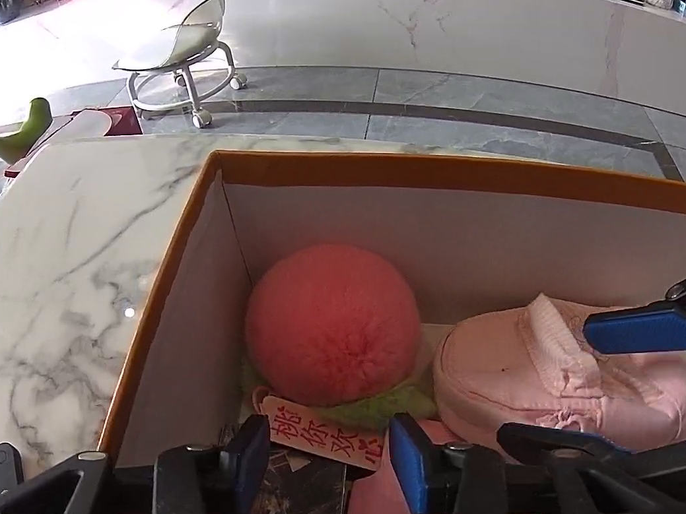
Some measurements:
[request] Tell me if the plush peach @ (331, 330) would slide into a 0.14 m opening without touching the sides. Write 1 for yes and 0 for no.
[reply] 1
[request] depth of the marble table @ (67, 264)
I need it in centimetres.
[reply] 31.8
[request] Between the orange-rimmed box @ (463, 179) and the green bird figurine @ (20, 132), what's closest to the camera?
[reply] orange-rimmed box
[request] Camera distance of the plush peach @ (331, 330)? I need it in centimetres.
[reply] 19.6
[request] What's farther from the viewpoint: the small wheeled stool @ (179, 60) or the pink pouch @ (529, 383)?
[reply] small wheeled stool
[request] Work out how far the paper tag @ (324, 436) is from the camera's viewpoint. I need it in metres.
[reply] 0.205
